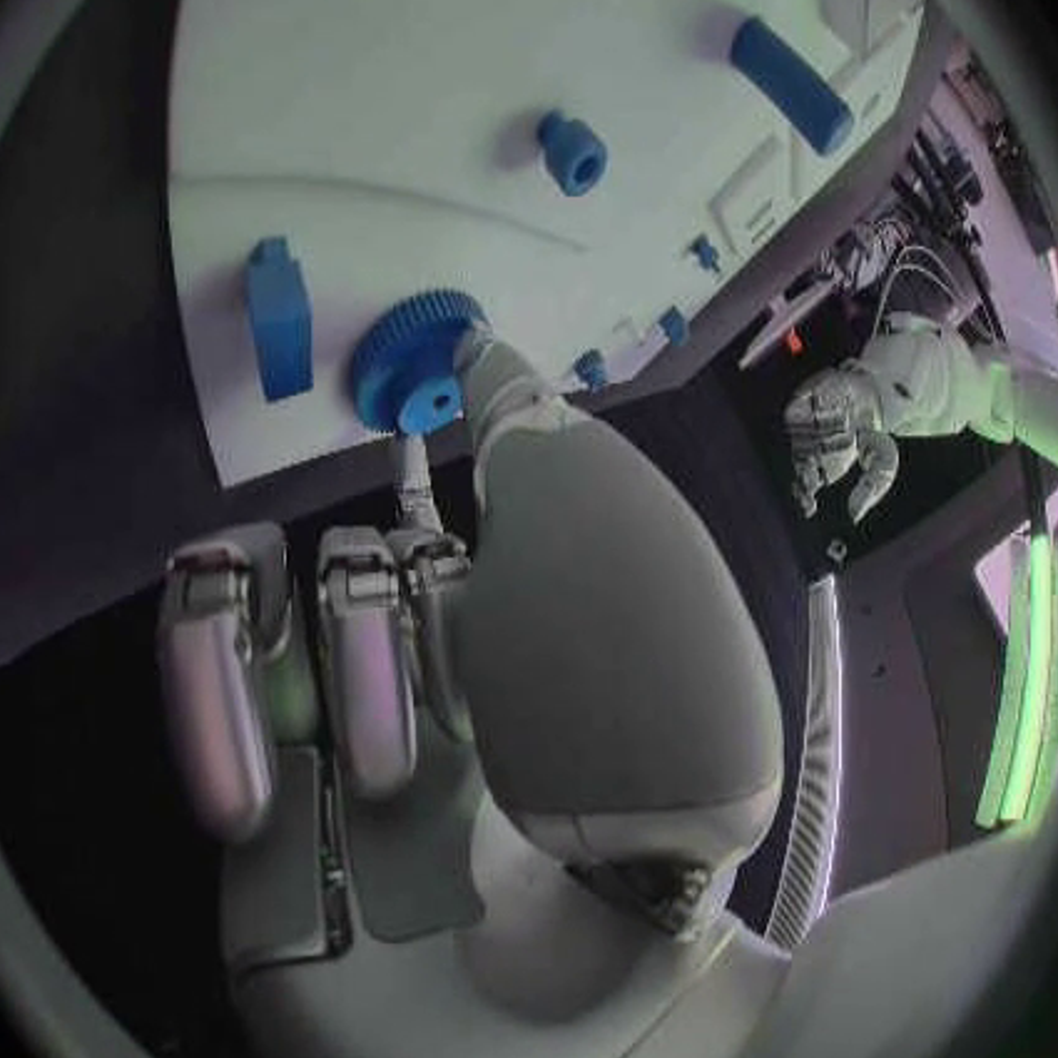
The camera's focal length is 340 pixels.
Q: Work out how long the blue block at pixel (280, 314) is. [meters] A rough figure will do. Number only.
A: 0.03
